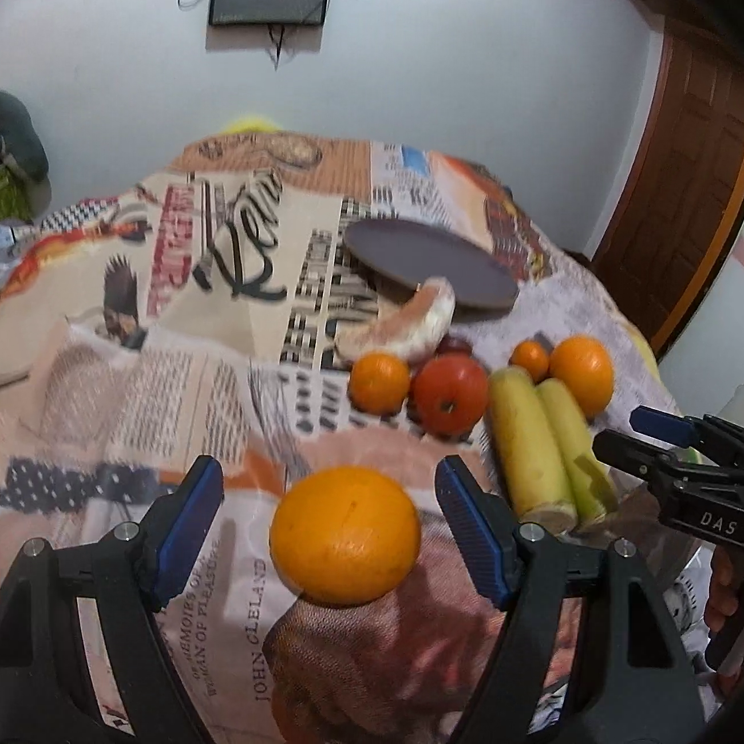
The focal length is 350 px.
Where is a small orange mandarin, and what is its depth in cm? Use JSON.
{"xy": [380, 382], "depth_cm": 20.4}
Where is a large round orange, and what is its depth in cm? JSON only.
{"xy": [345, 535], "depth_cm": 11.6}
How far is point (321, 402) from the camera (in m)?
0.216
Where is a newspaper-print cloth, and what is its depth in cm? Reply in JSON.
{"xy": [193, 395], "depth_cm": 19.7}
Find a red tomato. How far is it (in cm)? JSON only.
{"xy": [451, 394], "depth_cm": 19.2}
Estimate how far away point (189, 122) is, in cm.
100.6
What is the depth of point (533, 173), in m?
1.392
